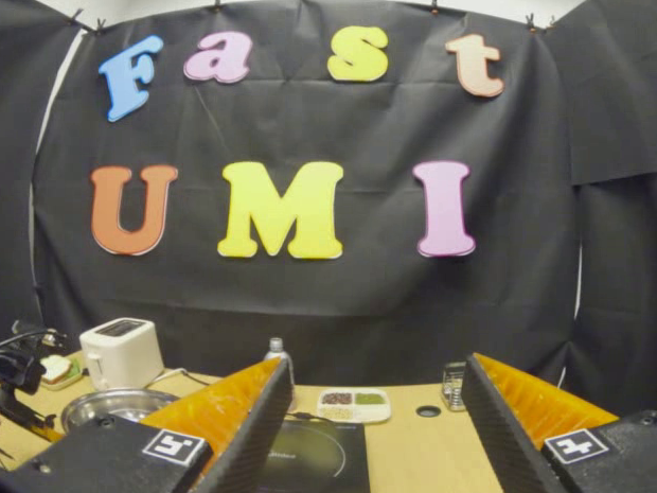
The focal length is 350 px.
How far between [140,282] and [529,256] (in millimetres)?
1178

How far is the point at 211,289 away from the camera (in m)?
0.947

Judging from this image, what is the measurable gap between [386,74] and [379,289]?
766mm

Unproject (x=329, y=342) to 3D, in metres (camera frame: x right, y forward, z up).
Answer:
(-0.004, 0.926, -0.309)

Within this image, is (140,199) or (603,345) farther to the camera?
(140,199)

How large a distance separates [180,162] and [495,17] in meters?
1.300

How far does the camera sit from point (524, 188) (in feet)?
2.872

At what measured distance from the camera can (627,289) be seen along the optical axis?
612mm

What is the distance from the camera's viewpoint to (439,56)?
3.061 feet

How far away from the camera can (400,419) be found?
61.1 centimetres

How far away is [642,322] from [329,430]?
785 mm

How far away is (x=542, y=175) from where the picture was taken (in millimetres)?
860

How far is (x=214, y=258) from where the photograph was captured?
95.2 cm

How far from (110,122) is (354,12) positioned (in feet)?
3.286

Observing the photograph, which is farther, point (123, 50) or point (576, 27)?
point (123, 50)

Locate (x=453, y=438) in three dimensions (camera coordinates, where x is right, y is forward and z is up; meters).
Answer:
(0.217, 0.510, -0.414)

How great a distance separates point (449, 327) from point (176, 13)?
66.70 inches

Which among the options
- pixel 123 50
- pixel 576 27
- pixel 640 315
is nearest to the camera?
pixel 640 315

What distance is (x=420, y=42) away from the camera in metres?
0.950

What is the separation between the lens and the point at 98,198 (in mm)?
944

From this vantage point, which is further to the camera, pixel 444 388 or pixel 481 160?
pixel 481 160

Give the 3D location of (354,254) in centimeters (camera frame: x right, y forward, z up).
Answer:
(7.1, 93.7, -2.7)

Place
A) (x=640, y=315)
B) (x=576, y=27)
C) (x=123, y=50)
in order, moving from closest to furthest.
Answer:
1. (x=640, y=315)
2. (x=576, y=27)
3. (x=123, y=50)
